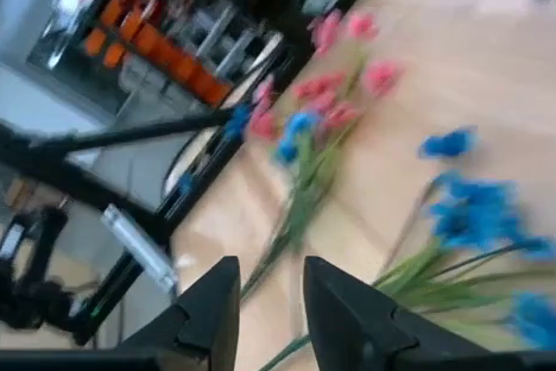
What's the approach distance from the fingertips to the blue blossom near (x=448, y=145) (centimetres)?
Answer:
Approximately 15.4 cm.
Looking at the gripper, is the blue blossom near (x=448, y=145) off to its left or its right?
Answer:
I'd say right.
